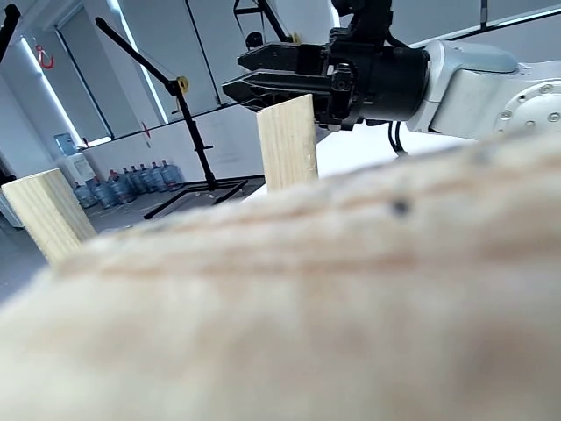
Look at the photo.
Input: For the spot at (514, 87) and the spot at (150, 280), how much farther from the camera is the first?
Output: 13.2 centimetres
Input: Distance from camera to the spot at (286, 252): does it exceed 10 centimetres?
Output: No
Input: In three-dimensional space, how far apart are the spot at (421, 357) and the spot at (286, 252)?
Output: 3.2 centimetres
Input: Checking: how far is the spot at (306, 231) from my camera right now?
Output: 6.9 centimetres
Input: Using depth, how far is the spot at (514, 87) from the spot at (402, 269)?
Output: 22.0 centimetres
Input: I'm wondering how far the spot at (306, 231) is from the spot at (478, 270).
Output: 4.0 centimetres
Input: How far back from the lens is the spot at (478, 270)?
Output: 6.1 centimetres
